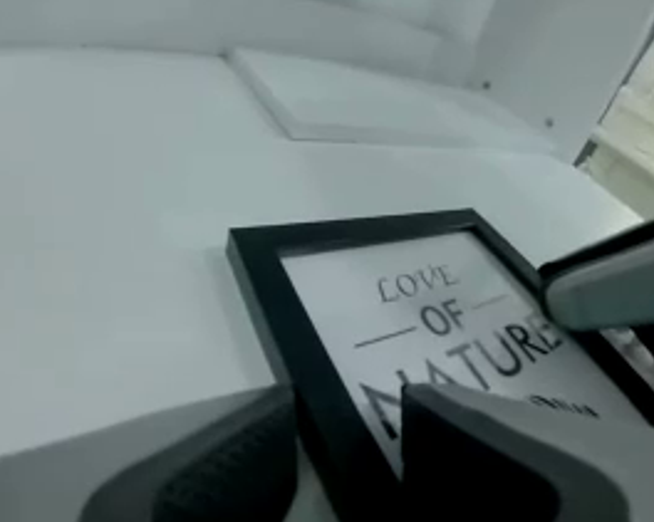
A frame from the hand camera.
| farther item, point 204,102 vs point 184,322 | Point 204,102 |
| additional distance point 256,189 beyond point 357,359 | 7.1 cm |
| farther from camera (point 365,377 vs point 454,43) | Point 454,43 |
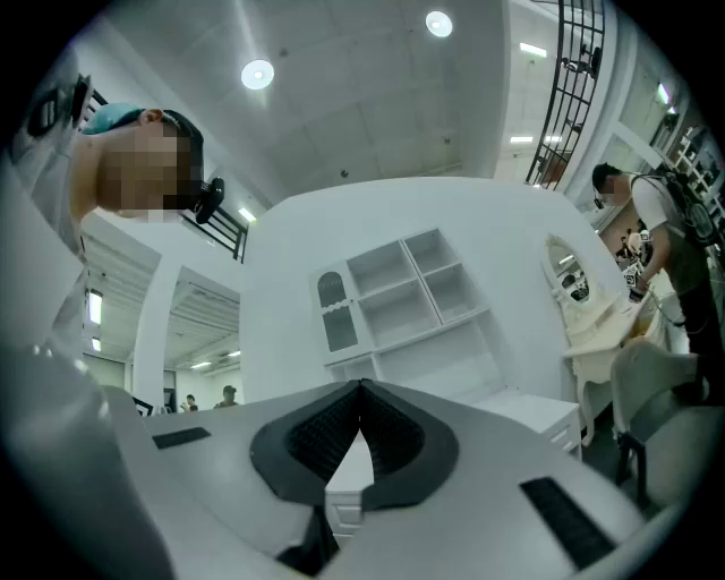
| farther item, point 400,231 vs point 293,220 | Point 293,220 |
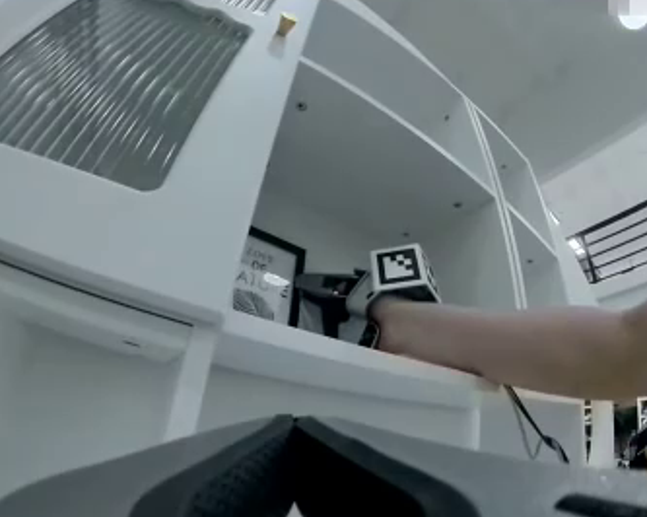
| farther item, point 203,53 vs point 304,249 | Point 304,249 |
